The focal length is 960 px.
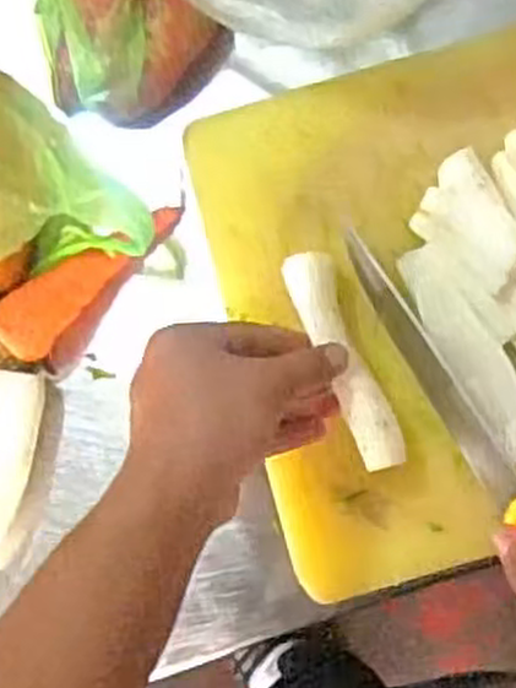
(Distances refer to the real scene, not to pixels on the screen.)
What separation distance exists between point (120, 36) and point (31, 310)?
17.4 centimetres

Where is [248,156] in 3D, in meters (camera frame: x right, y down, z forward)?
(-0.005, -0.113, 0.588)

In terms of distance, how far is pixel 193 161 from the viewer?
0.59 meters

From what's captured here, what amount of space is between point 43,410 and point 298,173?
8.51 inches

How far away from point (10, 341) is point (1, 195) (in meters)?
0.09

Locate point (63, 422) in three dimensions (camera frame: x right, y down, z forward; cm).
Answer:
(-12.0, 4.9, 61.4)

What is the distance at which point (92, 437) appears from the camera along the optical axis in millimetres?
614

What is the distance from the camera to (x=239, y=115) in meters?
0.59

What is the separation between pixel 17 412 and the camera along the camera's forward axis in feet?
2.00

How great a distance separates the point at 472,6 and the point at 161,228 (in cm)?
24.7

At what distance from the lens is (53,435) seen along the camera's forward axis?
0.61 m

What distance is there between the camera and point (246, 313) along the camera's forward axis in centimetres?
58.3

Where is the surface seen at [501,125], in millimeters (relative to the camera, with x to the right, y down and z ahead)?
(145, -130, 562)

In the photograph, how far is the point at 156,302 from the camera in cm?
64.4

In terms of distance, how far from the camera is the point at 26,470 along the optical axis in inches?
24.02

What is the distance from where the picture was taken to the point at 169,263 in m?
0.65
